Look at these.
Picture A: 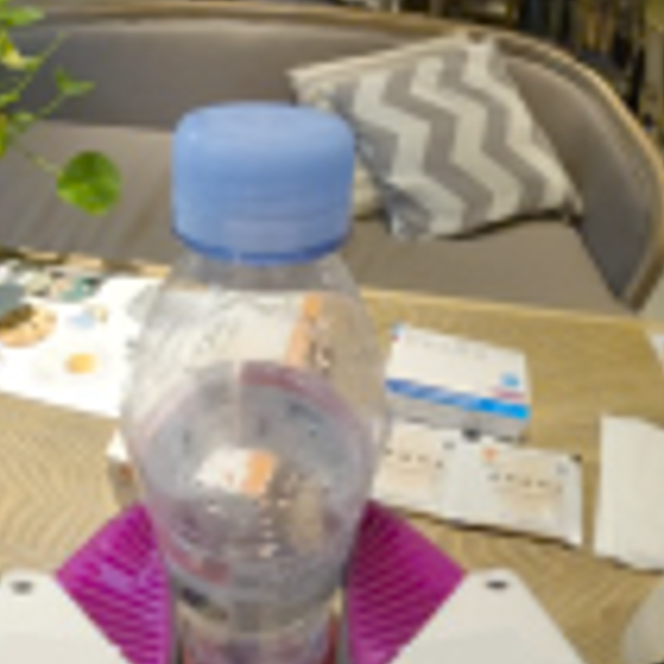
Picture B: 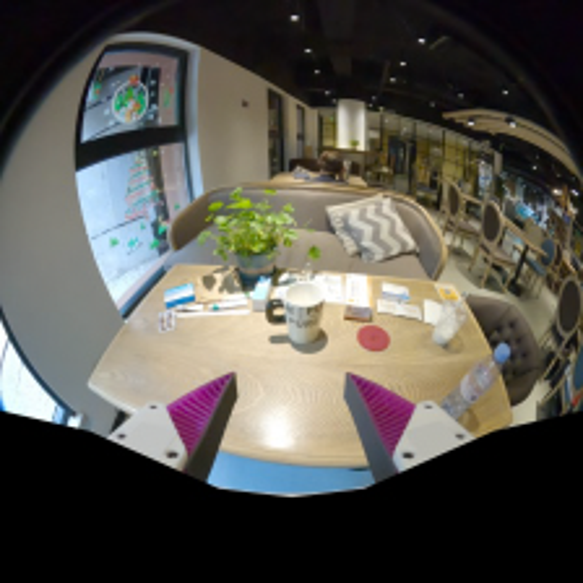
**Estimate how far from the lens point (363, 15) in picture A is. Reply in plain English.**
About 115.1 centimetres.

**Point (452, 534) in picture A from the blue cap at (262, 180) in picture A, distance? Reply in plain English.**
That's roughly 25.4 centimetres.

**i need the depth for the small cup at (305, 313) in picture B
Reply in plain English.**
Looks like 48.1 centimetres.

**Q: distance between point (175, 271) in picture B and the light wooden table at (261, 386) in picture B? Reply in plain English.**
~61.7 centimetres

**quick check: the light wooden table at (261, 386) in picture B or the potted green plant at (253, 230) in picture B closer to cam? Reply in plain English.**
Should be the light wooden table.

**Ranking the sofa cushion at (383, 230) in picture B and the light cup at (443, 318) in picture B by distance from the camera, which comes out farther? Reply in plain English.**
It would be the sofa cushion.

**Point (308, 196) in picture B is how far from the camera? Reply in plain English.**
Point (308, 196) in picture B sits about 153.3 centimetres away.

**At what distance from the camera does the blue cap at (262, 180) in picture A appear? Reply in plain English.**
Roughly 7.1 centimetres from the viewpoint.

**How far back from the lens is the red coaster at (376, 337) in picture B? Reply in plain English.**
The depth is 56.2 centimetres.

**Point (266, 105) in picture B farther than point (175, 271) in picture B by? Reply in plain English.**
About 182.9 centimetres further away.

